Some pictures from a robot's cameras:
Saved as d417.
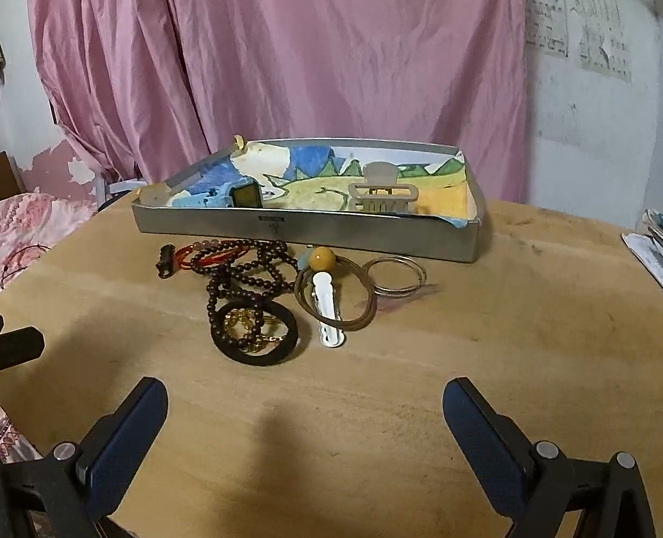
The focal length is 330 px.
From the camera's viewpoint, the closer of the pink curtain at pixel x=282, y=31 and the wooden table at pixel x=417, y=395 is the wooden table.
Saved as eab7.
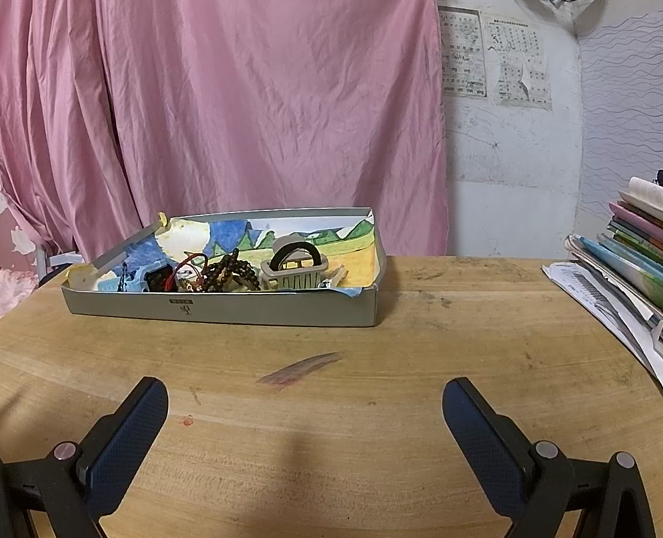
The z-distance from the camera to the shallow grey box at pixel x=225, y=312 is 267 mm.
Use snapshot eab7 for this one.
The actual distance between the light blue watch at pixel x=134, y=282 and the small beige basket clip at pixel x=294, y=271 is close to 154 mm.
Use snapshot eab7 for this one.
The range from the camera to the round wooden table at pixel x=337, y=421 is 180 mm.
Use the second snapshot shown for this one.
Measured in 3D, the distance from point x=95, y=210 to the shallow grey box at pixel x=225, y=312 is 793 mm.
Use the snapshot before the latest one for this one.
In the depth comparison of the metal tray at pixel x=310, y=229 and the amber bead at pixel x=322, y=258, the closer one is the amber bead.
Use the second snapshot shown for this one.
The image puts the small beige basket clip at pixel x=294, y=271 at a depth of 288 mm.
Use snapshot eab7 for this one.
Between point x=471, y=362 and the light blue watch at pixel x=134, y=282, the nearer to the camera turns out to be point x=471, y=362.
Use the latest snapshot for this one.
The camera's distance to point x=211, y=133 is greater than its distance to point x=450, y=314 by 587 mm.
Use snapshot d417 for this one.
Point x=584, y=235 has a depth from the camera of 282 mm.
